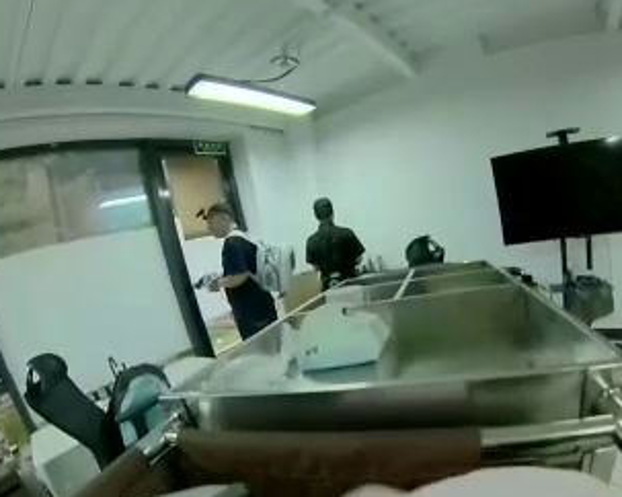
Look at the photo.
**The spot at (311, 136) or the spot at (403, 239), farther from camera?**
the spot at (311, 136)

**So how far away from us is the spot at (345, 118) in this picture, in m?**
around 3.55 meters

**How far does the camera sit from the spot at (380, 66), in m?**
around 3.04 meters

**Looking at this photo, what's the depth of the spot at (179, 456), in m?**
around 0.27 meters

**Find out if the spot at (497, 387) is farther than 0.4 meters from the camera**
no

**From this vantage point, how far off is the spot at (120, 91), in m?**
around 2.51 meters

